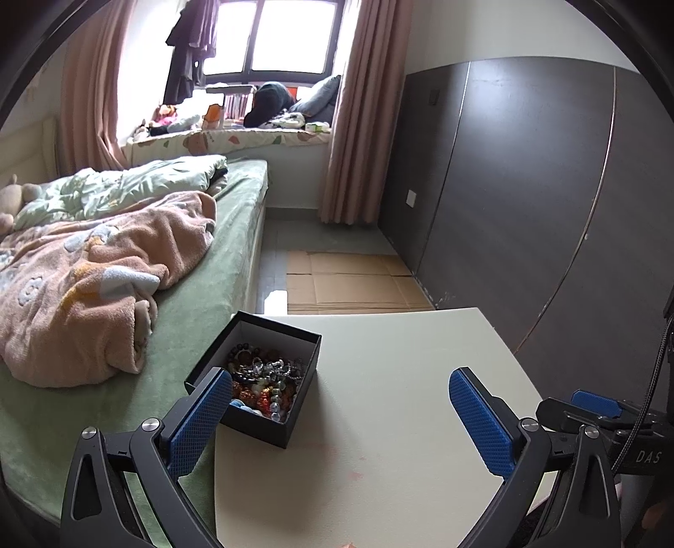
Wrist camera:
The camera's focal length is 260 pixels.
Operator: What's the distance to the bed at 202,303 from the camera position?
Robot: That's 37.1 centimeters.
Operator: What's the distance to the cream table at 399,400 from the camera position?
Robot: That's 28.8 centimeters.
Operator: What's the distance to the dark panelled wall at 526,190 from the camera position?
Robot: That's 62.4 centimeters.
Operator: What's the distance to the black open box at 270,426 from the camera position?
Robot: That's 19.7 centimeters.
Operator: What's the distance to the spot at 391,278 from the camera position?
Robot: That's 135.2 centimeters.
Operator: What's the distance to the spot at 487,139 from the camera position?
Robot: That's 75.1 centimeters.
